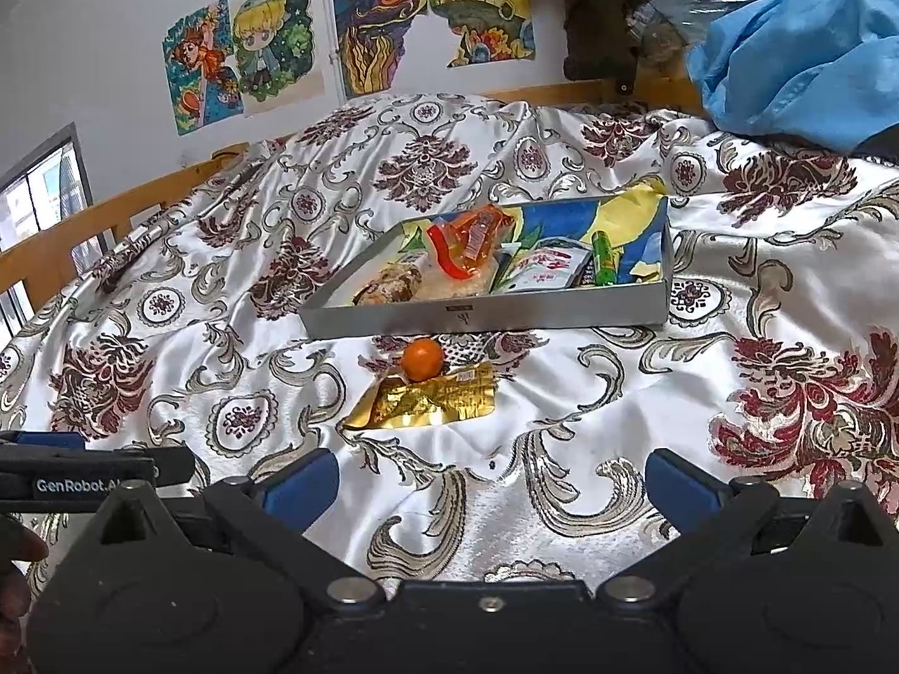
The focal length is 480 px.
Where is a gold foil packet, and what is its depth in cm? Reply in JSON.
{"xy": [426, 403], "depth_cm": 32.6}
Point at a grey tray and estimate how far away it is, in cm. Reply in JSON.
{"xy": [487, 314], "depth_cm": 38.2}
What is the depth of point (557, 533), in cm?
20.6
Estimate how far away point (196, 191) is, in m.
0.847
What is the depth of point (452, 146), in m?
0.762
